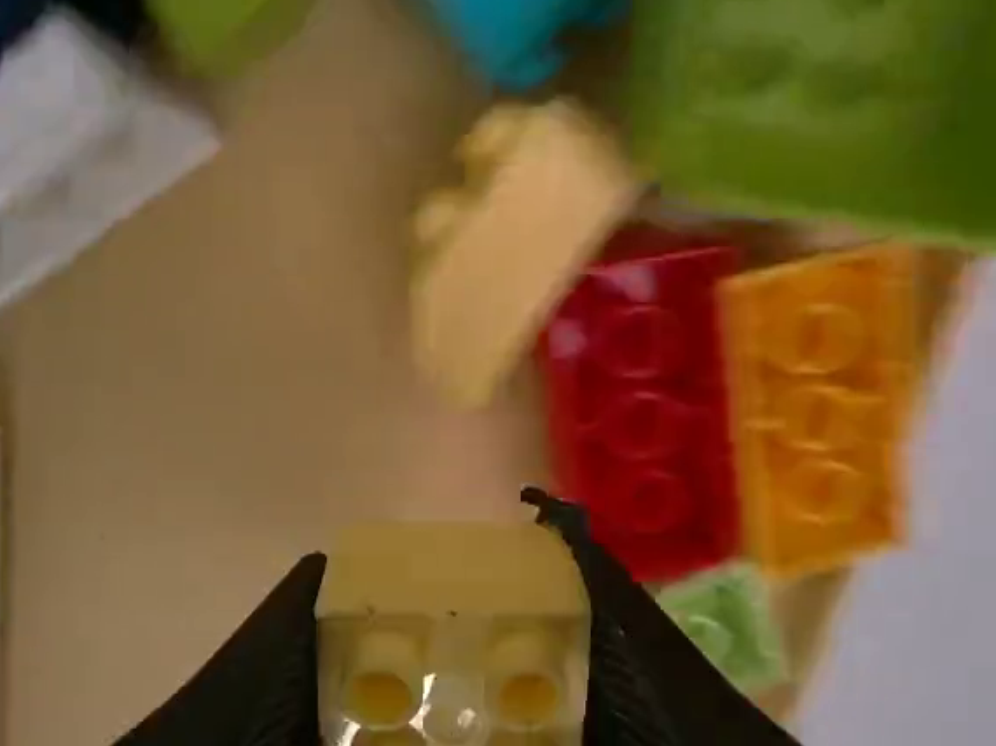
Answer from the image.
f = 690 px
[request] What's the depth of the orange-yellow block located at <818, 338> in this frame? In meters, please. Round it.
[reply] 0.12 m
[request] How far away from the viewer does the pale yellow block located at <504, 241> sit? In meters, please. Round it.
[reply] 0.10 m
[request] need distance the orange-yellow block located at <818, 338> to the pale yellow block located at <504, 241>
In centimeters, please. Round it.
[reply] 6 cm
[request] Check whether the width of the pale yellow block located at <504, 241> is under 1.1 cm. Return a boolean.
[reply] false
